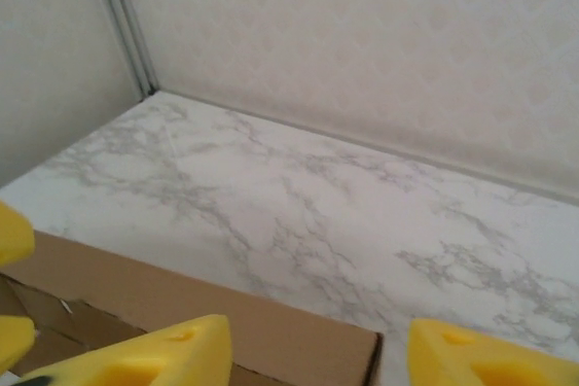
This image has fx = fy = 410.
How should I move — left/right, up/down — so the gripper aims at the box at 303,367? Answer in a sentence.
Pointing the fingers straight at the box calls for a shift of 0.3in left and 3.7in down.

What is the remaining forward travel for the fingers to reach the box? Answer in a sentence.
Along the tool axis, the box sits beyond the tool tip by 2.8in.

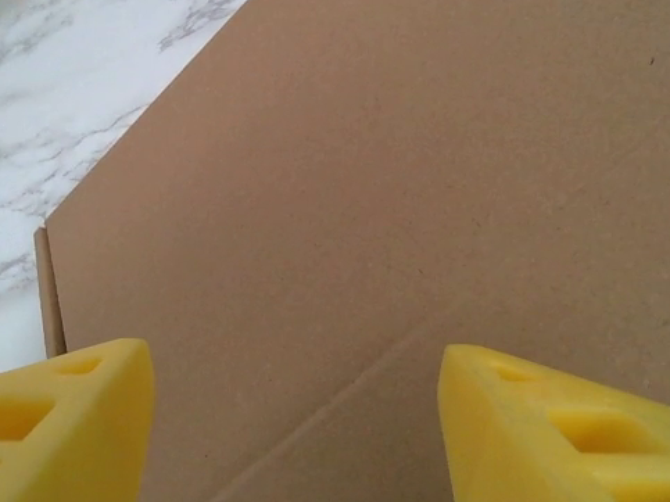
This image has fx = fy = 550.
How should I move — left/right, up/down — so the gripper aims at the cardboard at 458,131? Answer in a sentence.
Pointing the fingers straight at the cardboard at 458,131 calls for a shift of 1.7in right and 0.7in up.

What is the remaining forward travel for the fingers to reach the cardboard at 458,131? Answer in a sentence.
Along the tool axis, the cardboard at 458,131 sits beyond the tool tip by 2.8in.

